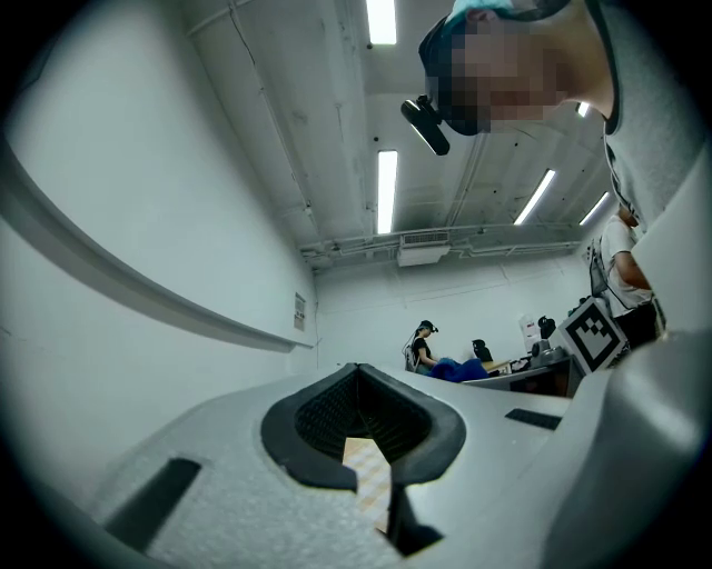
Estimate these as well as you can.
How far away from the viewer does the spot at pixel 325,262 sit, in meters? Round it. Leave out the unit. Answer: 3.4
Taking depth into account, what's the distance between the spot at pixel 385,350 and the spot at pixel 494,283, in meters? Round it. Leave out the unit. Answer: 2.9
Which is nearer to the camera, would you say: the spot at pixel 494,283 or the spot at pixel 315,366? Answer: spot at pixel 315,366
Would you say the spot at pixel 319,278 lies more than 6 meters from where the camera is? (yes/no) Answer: no
